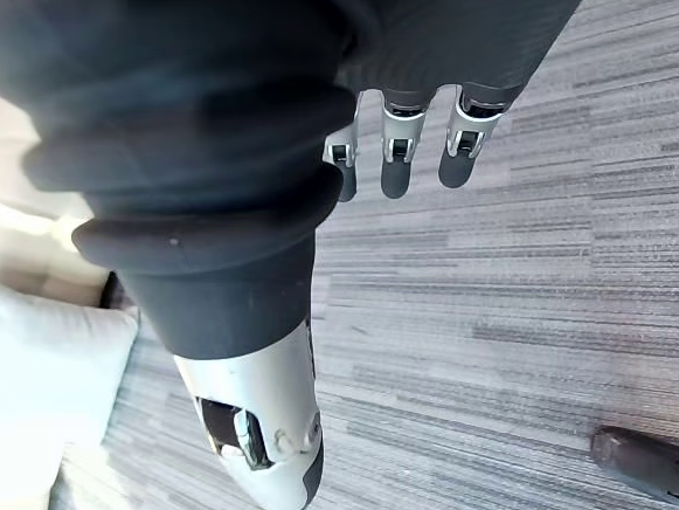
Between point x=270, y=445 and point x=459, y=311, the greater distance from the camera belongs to point x=459, y=311.
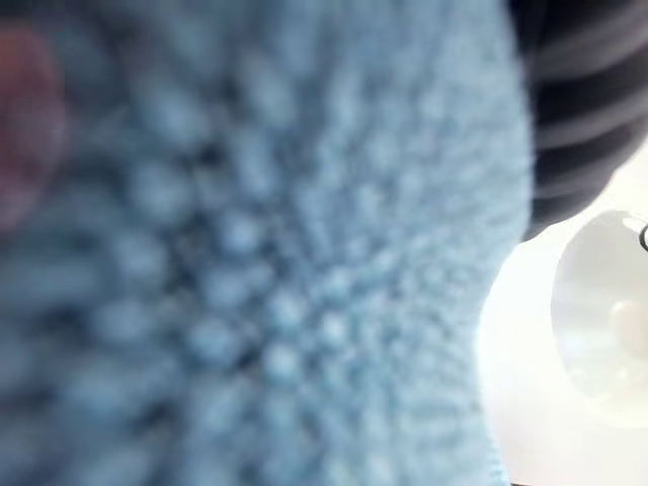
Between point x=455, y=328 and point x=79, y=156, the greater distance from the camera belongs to point x=455, y=328.
